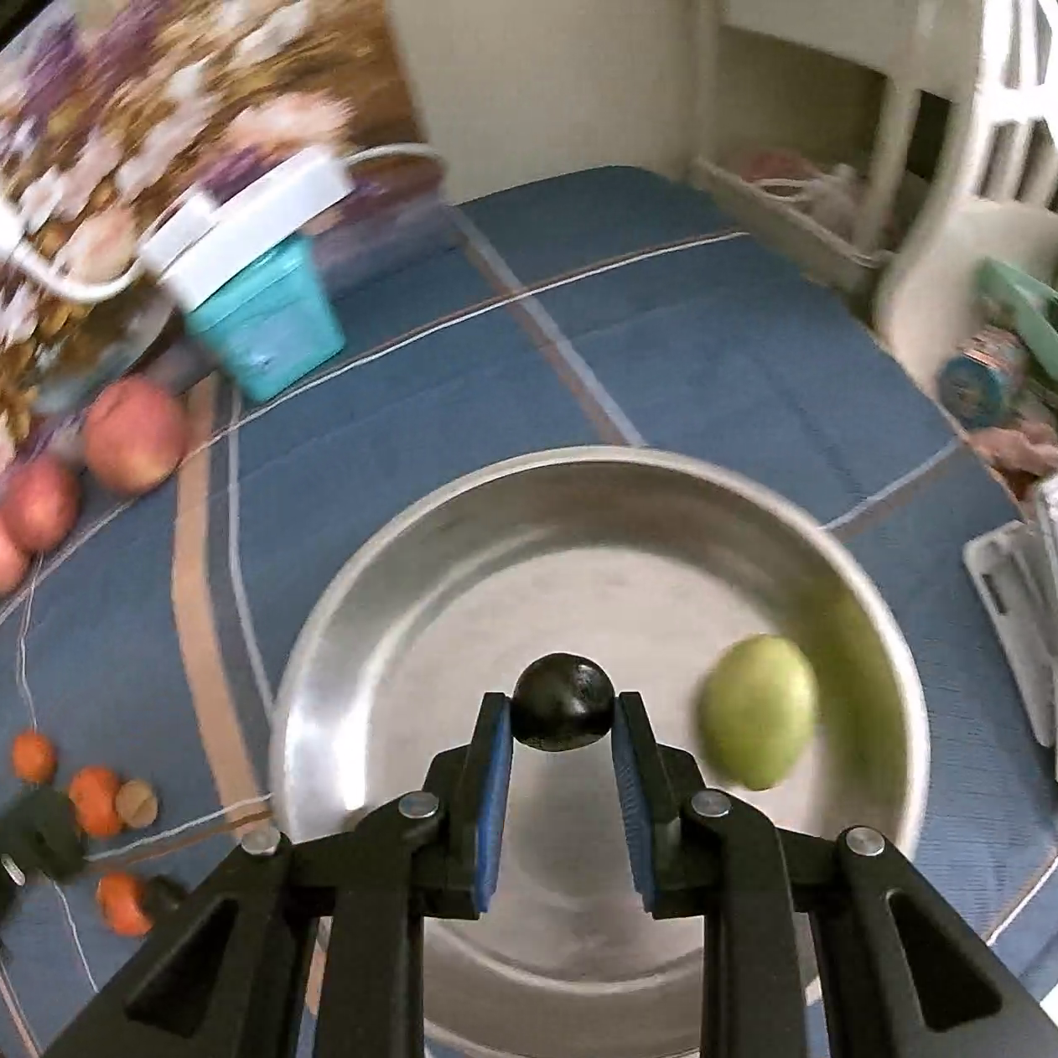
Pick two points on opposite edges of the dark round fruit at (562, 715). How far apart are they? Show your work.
Real size ≈ 2.5 cm
Opposite edges: (562, 653), (562, 751)
Apparent size = 751 - 653 = 98 px
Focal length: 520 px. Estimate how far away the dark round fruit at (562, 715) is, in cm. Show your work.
Distance = focal length * real size / apparent size = 520 * 2.5 / 98 = 13.3 cm
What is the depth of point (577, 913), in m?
0.163
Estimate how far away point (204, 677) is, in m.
0.210
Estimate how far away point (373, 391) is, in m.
0.270
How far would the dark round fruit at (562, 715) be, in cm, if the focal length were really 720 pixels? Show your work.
Distance = focal length * real size / apparent size = 720 * 2.5 / 98 = 18.4 cm
